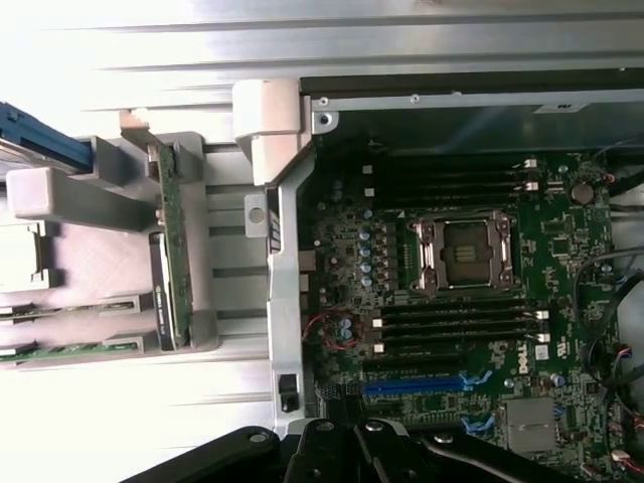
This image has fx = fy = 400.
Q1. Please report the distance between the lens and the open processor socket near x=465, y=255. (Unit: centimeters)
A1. 36.3

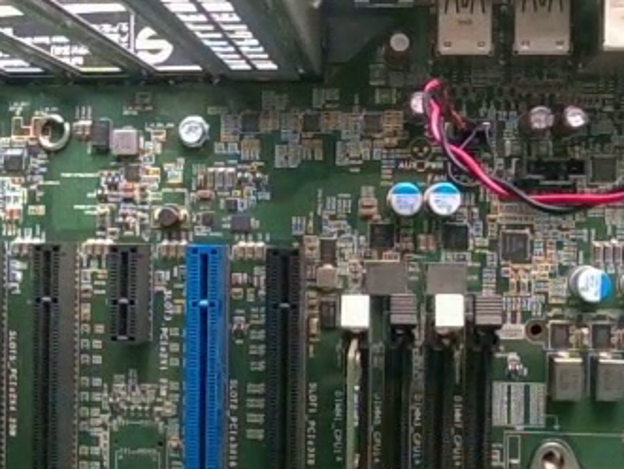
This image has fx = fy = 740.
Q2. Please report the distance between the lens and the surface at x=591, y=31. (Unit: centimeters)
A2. 16.8

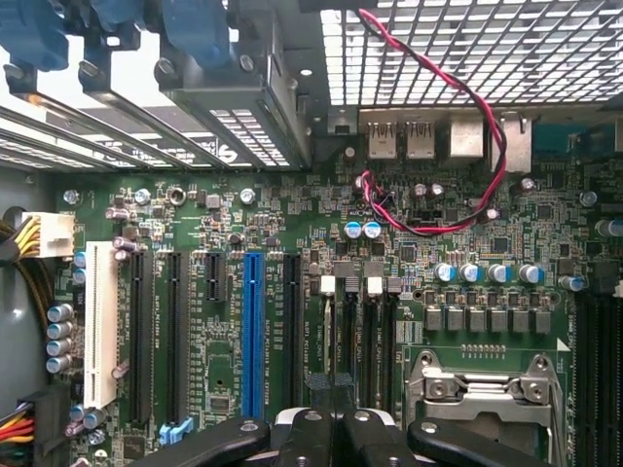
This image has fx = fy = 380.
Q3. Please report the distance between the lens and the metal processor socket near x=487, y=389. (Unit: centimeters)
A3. 18.7

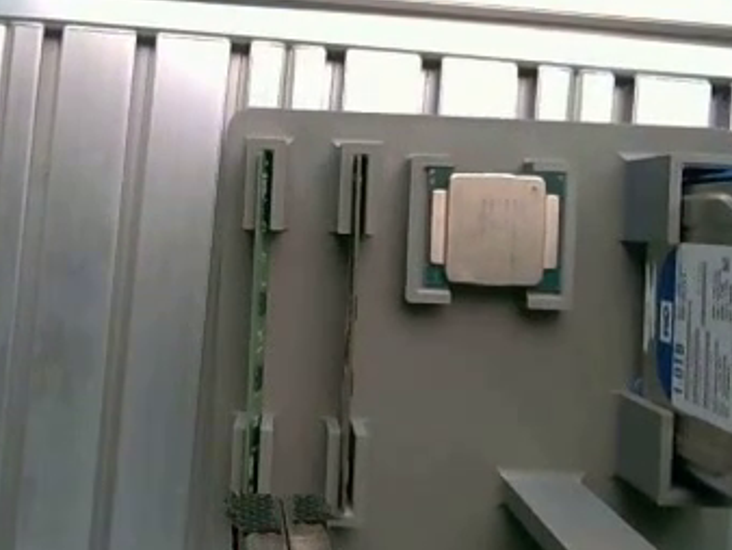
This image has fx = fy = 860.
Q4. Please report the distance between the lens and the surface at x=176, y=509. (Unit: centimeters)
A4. 35.5

